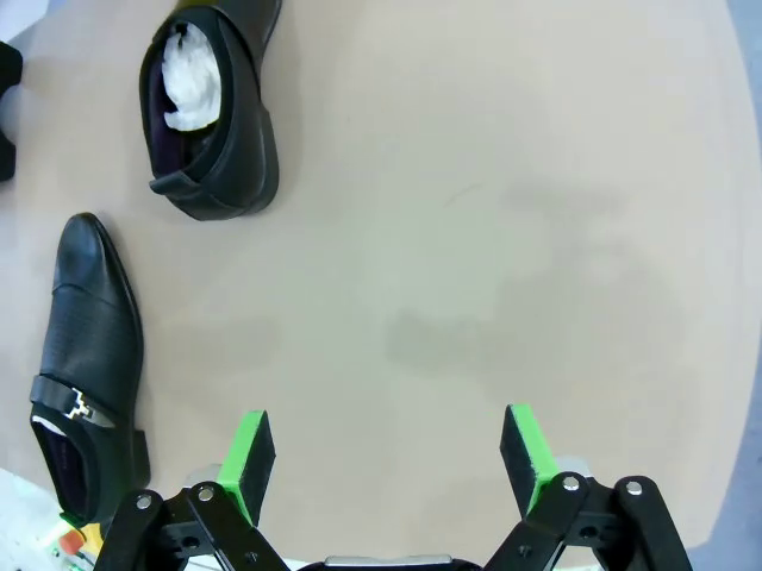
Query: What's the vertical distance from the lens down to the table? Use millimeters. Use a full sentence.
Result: The camera is 291 mm above the table.
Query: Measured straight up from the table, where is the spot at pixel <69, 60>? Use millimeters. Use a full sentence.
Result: The spot at pixel <69, 60> is 0 mm above the table.
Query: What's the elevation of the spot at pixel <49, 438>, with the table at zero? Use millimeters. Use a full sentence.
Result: Relative to the table, the height of the spot at pixel <49, 438> is 91 mm.
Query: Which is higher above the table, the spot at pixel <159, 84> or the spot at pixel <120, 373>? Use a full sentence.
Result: The one that's higher is the spot at pixel <159, 84>.
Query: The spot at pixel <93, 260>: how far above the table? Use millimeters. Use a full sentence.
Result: Relative to the table, the height of the spot at pixel <93, 260> is 32 mm.
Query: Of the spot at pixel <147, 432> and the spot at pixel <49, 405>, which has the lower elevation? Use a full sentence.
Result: The one that's lower is the spot at pixel <147, 432>.
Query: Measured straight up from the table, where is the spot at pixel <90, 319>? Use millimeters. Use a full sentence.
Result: Measured up from the table, the spot at pixel <90, 319> is at 42 mm.
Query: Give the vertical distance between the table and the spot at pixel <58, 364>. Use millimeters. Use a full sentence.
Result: Measured up from the table, the spot at pixel <58, 364> is at 66 mm.
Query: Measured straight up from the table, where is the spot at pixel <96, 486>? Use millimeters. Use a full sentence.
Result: The spot at pixel <96, 486> is 77 mm above the table.
